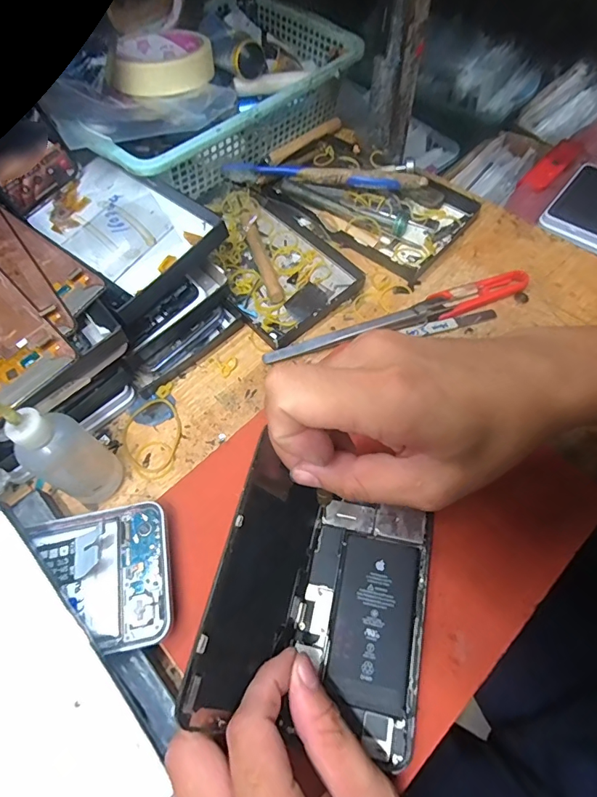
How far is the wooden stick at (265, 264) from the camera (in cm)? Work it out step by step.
Edges: (245, 212), (279, 303)
Actual size across the view ~ 8.4 cm
Size in the image = sqrt((279 - 245)**2 + (303 - 212)**2) = 97 px
Focal length ~ 450 px
Depth = focal length * actual size / size in the image = 450 * 8.4 / 97 = 39.0 cm
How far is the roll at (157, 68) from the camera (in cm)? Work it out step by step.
Edges: (112, 73), (213, 56)
Actual size across the view ~ 9.2 cm
Size in the image = sqrt((213 - 112)**2 + (73 - 56)**2) = 102 px
Depth = focal length * actual size / size in the image = 450 * 9.2 / 102 = 40.6 cm
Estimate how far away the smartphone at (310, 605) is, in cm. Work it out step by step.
Edges: (265, 430), (191, 729)
Actual size across the view ~ 15.8 cm
Size in the image = sqrt((265 - 191)**2 + (729 - 430)**2) = 308 px
Depth = focal length * actual size / size in the image = 450 * 15.8 / 308 = 23.1 cm
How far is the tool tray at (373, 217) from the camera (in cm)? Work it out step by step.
Edges: (287, 160), (449, 248)
Actual size across the view ~ 17.0 cm
Size in the image = sqrt((449 - 287)**2 + (248 - 160)**2) = 184 px
Depth = focal length * actual size / size in the image = 450 * 17.0 / 184 = 41.6 cm
